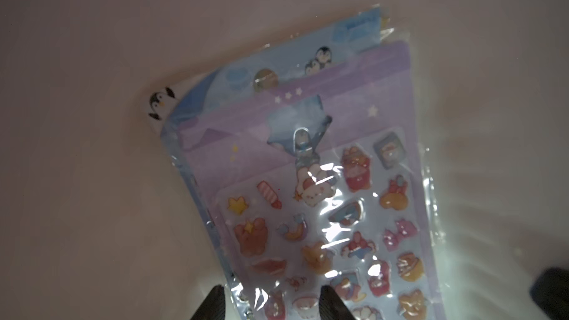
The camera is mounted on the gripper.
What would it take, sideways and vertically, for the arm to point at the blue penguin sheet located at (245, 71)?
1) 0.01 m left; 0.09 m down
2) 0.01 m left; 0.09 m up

2)

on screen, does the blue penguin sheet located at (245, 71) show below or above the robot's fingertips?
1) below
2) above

2)

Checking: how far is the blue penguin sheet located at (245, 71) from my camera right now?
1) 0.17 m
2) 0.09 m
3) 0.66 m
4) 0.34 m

2)

